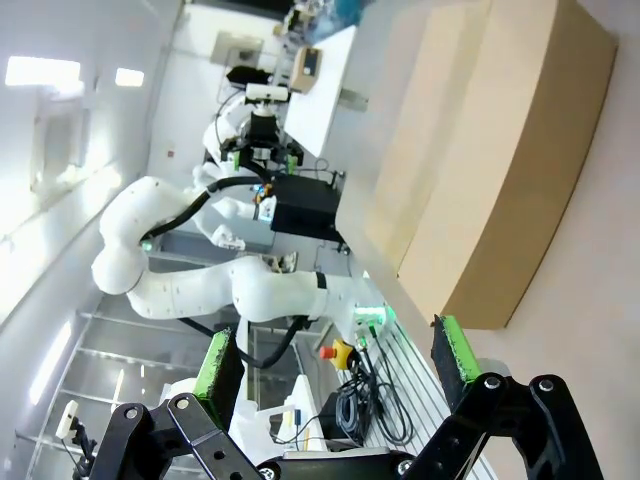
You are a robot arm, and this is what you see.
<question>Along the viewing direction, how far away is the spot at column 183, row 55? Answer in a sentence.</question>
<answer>Along the camera's viewing axis, the spot at column 183, row 55 is 4.30 m out.</answer>
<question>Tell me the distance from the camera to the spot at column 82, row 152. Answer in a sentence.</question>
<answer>The camera sees the spot at column 82, row 152 at a depth of 2.62 m.</answer>
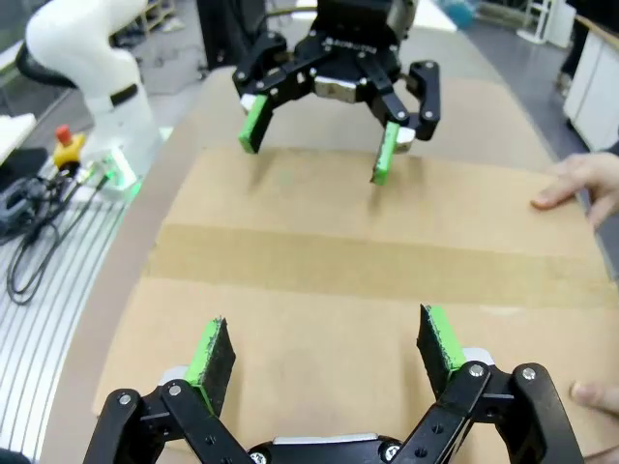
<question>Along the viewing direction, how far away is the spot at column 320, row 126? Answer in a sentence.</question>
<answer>Along the camera's viewing axis, the spot at column 320, row 126 is 0.47 m out.</answer>
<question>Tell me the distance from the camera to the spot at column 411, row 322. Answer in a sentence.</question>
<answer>The camera sees the spot at column 411, row 322 at a depth of 0.17 m.</answer>
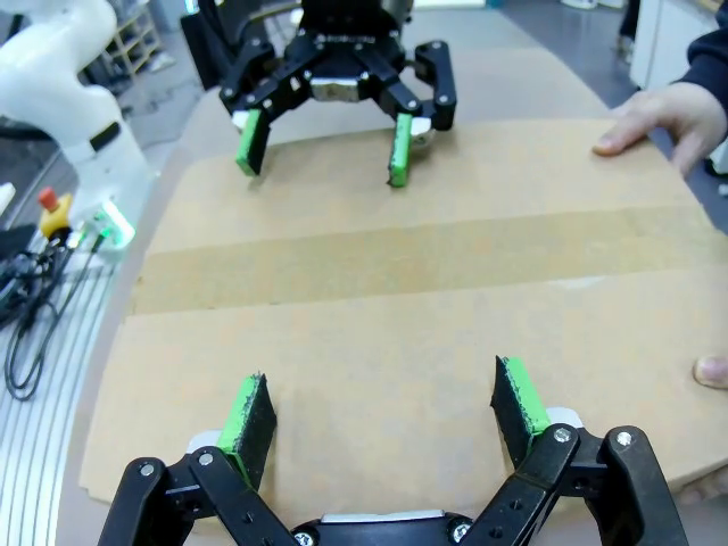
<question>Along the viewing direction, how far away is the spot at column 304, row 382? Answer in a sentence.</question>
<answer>Along the camera's viewing axis, the spot at column 304, row 382 is 0.15 m out.</answer>
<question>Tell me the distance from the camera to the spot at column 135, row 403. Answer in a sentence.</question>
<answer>The camera sees the spot at column 135, row 403 at a depth of 0.15 m.</answer>
